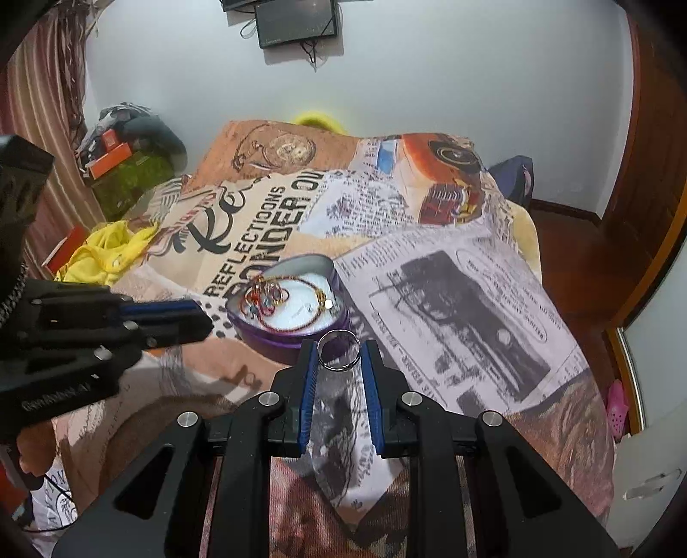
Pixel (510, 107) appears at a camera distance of 94.5 cm.
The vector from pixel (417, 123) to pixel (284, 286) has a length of 134.5 cm.
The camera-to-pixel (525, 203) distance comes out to 105.0 cm.
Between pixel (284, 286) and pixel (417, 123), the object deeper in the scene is pixel (417, 123).
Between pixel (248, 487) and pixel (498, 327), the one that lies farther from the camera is pixel (498, 327).
